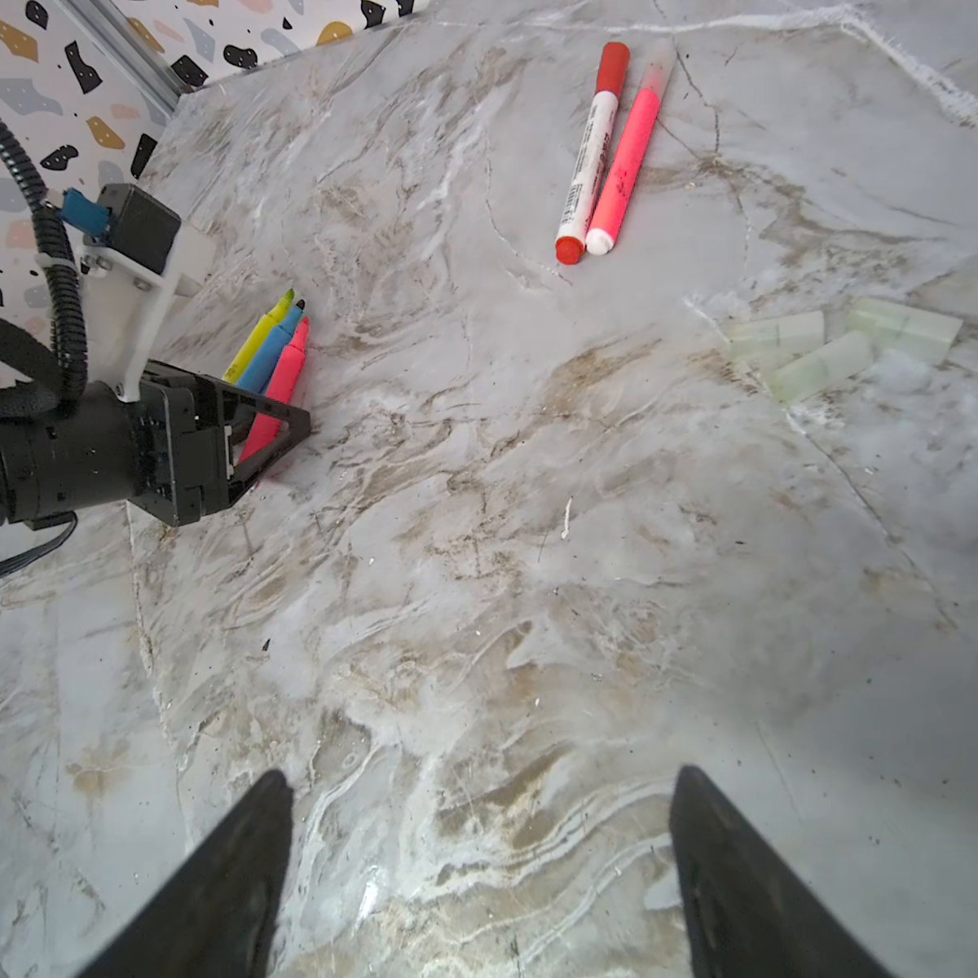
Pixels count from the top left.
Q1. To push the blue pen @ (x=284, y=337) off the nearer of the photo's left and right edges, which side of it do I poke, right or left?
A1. right

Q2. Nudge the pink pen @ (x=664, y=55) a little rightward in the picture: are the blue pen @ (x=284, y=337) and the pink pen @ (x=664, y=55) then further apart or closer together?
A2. further apart

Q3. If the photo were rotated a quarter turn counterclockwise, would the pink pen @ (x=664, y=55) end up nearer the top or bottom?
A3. top

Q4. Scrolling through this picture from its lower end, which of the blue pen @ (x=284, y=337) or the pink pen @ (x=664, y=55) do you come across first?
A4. the blue pen

